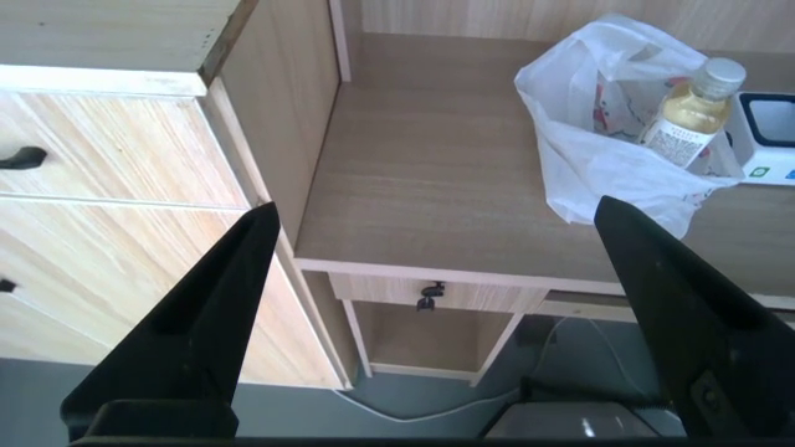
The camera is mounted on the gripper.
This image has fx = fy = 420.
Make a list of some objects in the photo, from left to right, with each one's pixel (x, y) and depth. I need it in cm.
wooden drawer cabinet: [96, 147], 32.2 cm
wooden drawer cabinet: [352, 287], 55.3 cm
white plastic bag: [590, 96], 59.1 cm
clear plastic bottle: [695, 111], 41.1 cm
white box: [760, 127], 51.1 cm

